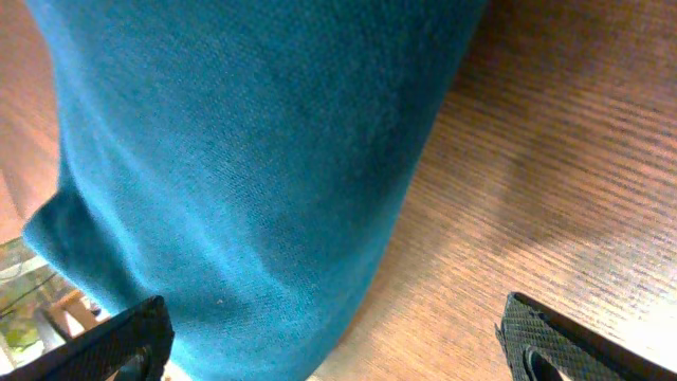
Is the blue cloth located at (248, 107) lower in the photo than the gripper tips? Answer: no
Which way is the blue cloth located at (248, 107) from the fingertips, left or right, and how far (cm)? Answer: 1.8 to the left
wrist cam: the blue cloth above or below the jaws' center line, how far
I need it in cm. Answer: 5.7 up
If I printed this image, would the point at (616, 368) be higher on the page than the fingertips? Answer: no
